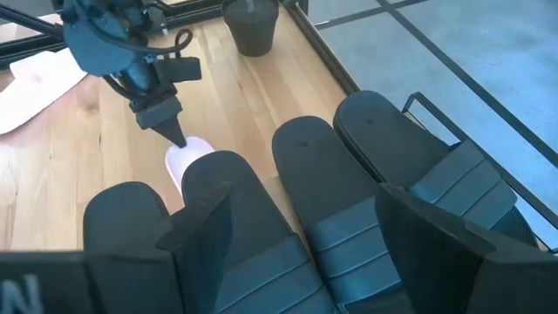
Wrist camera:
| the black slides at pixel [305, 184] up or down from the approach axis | down |
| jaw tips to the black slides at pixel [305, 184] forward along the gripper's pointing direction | 0.155 metres |
